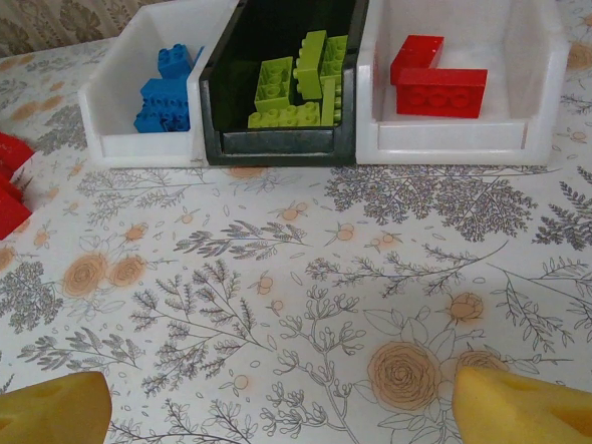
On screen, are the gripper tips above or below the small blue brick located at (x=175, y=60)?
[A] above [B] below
[B] below
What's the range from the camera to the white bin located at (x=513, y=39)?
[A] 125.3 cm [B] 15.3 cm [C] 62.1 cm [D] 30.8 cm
[D] 30.8 cm
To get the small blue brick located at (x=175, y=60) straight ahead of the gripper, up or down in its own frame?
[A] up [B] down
[A] up
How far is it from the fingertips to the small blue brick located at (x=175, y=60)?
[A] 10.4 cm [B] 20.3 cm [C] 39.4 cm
[C] 39.4 cm
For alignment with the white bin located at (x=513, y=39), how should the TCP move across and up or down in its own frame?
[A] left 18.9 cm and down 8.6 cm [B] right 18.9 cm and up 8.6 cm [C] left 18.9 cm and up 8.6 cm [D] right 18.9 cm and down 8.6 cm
[B] right 18.9 cm and up 8.6 cm
